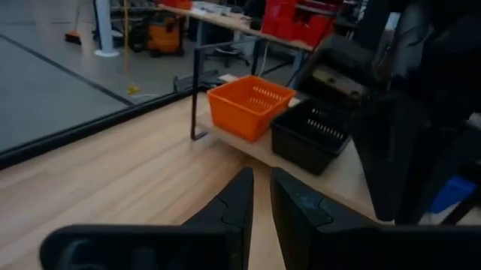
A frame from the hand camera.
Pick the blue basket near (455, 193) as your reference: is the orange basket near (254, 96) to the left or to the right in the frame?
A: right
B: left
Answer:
B
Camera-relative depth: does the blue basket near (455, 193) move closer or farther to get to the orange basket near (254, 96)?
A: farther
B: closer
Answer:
A
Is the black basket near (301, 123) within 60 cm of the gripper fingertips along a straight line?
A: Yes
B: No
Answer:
A
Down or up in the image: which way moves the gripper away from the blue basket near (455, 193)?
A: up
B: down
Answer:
A
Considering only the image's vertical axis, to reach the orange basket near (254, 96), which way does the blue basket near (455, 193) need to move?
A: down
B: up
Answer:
B
